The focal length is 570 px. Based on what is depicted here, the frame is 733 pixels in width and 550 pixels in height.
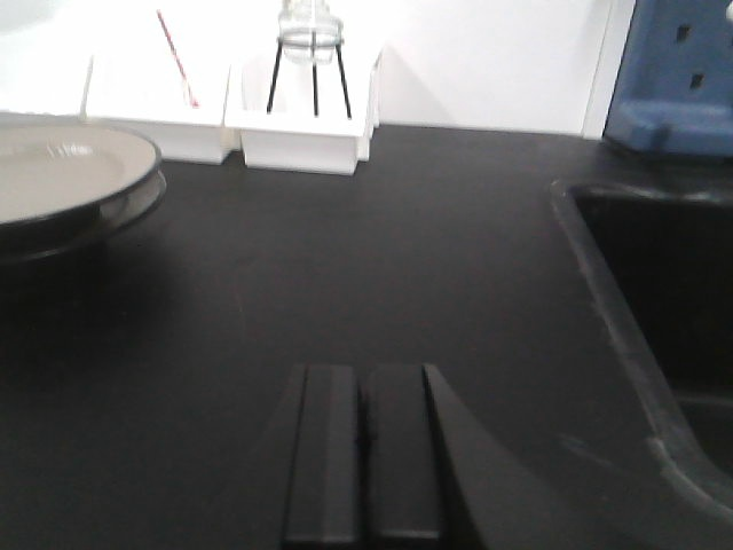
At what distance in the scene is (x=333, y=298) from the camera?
43.7 cm

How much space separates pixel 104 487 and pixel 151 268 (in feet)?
0.702

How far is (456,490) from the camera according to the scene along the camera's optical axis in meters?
0.076

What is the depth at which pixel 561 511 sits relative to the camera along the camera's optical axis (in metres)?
0.071

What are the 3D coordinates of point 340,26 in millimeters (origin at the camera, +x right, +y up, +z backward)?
(-32, 269, -664)

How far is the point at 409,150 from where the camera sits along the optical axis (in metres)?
0.733

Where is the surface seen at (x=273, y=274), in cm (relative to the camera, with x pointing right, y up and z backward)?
(-7.8, -1.4, -46.5)

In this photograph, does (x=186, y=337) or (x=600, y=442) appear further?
(x=186, y=337)

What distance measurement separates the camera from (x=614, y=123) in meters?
0.764

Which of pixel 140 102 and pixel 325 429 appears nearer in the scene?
pixel 325 429

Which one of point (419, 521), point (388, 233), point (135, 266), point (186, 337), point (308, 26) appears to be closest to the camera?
point (419, 521)

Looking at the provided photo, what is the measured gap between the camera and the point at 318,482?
0.078 m

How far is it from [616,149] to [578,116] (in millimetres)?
83

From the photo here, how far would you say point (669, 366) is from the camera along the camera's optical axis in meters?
0.736

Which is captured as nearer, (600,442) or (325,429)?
(325,429)

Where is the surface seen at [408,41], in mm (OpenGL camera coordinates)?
(54, 296, -779)

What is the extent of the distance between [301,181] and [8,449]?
1.296ft

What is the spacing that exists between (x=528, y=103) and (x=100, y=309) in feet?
2.050

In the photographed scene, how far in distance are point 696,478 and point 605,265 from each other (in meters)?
0.221

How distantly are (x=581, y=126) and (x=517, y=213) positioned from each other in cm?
30.5

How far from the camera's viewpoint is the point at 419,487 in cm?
8.3

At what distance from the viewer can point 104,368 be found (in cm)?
36.2

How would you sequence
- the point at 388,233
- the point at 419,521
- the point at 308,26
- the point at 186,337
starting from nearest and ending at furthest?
the point at 419,521, the point at 186,337, the point at 388,233, the point at 308,26
